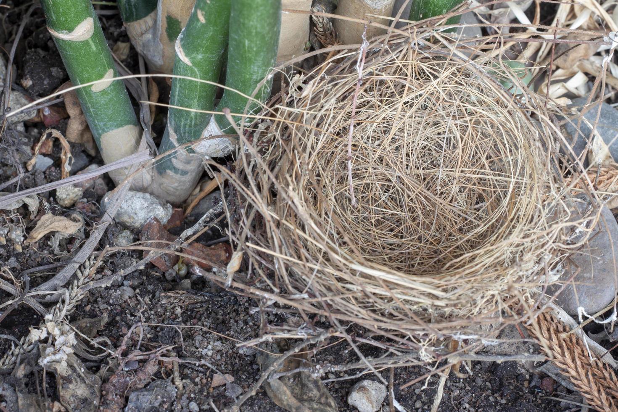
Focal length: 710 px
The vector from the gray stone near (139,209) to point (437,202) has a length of 11 cm.
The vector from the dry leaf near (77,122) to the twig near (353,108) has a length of 11 cm.
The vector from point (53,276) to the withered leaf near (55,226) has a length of 2 cm.
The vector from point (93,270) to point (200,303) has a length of 4 cm.
